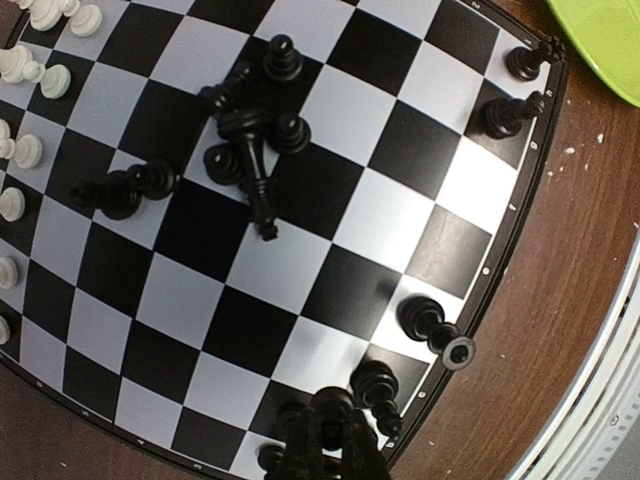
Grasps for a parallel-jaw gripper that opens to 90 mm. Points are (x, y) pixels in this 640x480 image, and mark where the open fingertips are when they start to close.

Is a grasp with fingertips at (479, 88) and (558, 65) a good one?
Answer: No

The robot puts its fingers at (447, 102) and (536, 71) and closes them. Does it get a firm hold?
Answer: No

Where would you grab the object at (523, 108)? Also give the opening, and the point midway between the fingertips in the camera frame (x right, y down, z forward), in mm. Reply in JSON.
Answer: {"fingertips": [[488, 75], [520, 153]], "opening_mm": 35, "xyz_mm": [74, -57, 120]}

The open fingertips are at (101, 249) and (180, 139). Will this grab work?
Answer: Yes

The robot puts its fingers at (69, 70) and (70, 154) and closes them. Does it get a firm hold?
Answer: No

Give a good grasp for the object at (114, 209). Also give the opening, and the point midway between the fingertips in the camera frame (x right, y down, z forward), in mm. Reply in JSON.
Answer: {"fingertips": [[127, 139], [139, 238]], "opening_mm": 38, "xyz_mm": [-73, -23, 110]}

